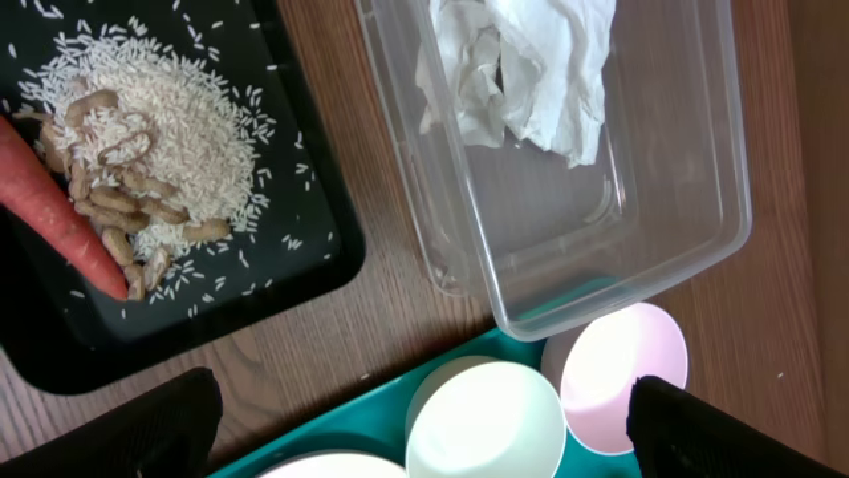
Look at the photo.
Is it false that the pink bowl near [629, 345] sits right of the photo's centre?

no

Which way should the black tray near [74, 347] slide to reach the nearer side edge of the photo, left or right?

left

If you stood in front of the camera looking at it, would the black tray near [74, 347] be on your right?

yes

To get the pink bowl near [629, 345] centred in the shot as soon as possible, should the camera turn left or right?

right

